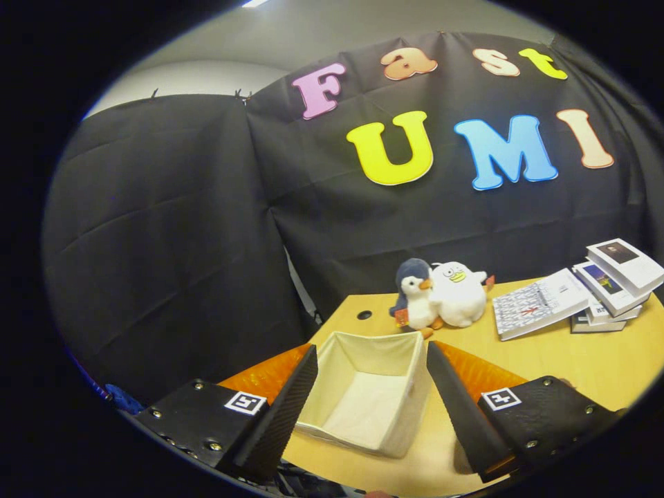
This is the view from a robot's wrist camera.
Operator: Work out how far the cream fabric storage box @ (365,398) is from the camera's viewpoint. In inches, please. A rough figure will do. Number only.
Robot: 16
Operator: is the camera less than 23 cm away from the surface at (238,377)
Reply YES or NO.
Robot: YES
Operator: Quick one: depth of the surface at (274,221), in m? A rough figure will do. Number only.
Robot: 1.14
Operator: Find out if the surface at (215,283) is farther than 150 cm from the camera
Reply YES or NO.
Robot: NO
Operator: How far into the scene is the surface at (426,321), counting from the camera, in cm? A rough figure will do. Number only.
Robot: 53
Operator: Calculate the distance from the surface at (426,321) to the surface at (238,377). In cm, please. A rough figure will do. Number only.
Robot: 55
